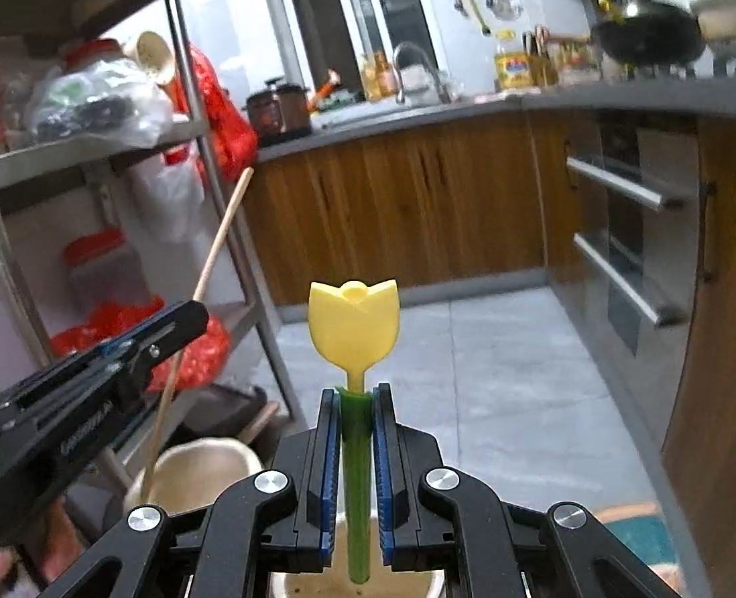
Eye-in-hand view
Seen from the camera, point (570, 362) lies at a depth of 117.3 centimeters.
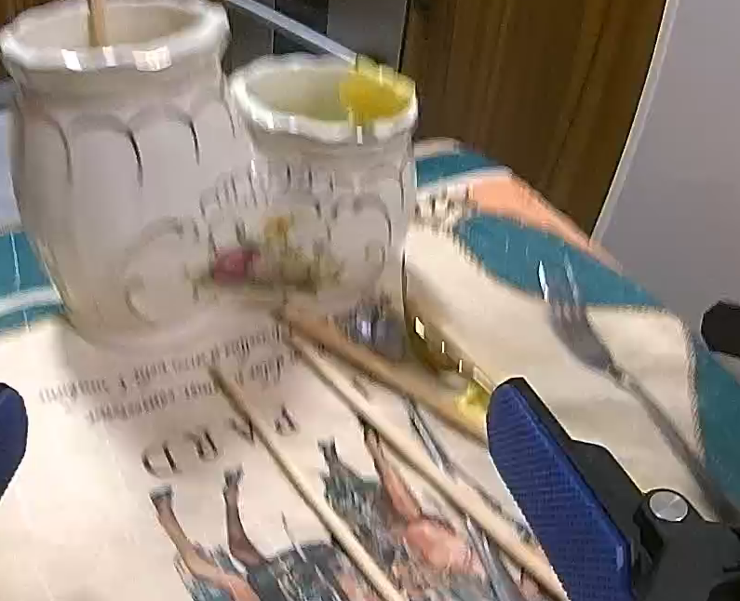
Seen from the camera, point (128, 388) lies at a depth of 21.6 centimeters.
